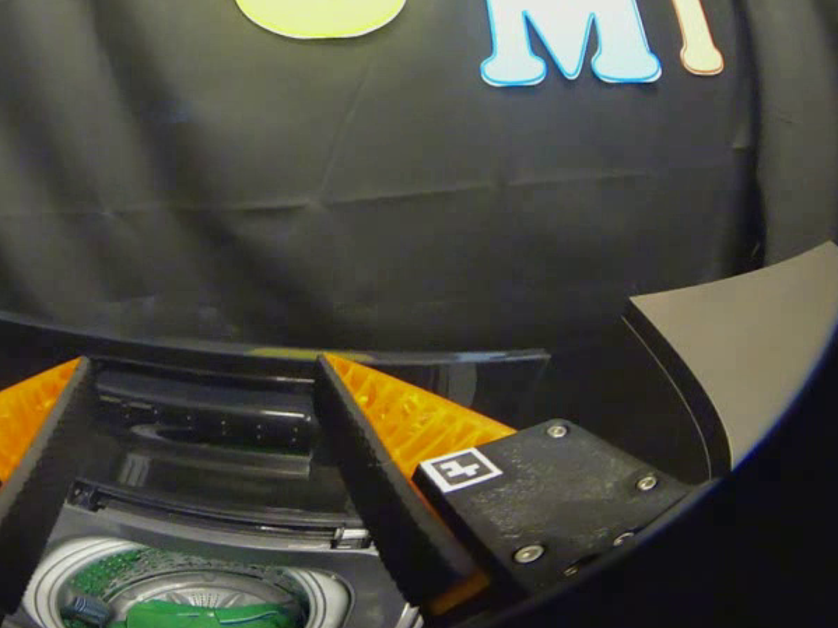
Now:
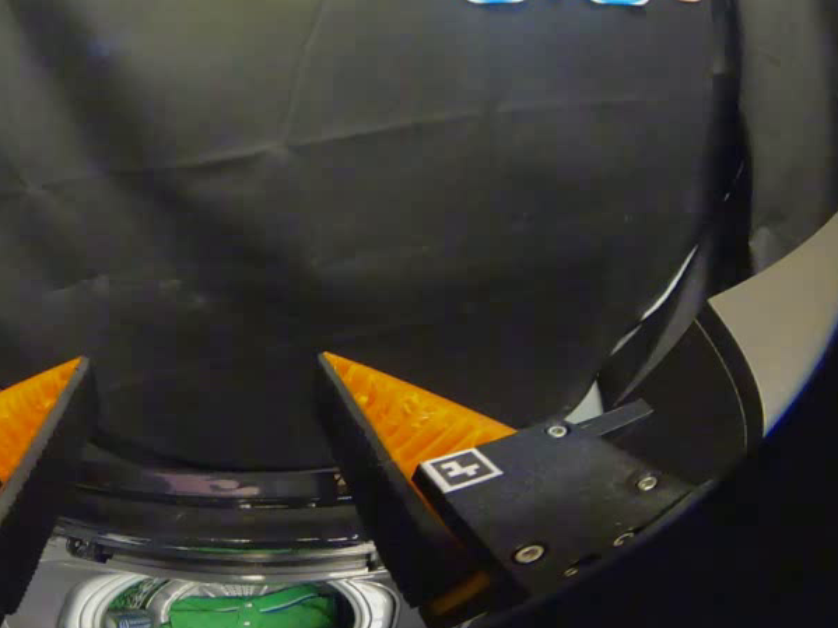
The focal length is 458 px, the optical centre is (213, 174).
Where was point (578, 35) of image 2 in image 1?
[589, 113]
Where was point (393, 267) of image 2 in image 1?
[407, 317]
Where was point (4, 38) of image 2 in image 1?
[103, 89]
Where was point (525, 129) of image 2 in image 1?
[535, 198]
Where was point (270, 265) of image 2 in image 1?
[297, 303]
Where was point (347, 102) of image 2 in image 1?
[376, 168]
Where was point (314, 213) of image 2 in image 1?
[340, 260]
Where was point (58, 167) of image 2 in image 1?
[131, 198]
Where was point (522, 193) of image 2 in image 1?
[531, 258]
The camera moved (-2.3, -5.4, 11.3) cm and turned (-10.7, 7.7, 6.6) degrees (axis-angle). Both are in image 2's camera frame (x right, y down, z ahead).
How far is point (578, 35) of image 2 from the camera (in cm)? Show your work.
Same point in image 1: (589, 113)
Lens distortion: too large to triangulate
Depth: about 50.3 cm
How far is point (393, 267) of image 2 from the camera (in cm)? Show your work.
Same point in image 1: (407, 317)
Lens distortion: too large to triangulate
Depth: about 62.9 cm
